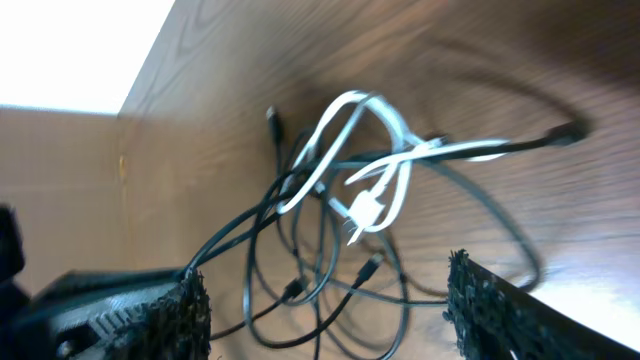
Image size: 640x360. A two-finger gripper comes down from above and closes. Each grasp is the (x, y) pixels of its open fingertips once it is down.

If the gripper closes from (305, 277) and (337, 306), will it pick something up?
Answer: Yes

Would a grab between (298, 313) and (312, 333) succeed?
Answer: No

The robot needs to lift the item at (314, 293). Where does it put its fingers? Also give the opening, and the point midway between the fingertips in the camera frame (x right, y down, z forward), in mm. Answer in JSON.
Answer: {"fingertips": [[315, 277], [331, 302]], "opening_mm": 30, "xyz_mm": [6, 113, 328]}

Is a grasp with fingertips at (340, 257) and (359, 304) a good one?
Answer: No

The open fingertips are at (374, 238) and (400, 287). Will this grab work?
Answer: No

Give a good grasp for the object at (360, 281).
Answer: [[356, 263], [385, 279]]

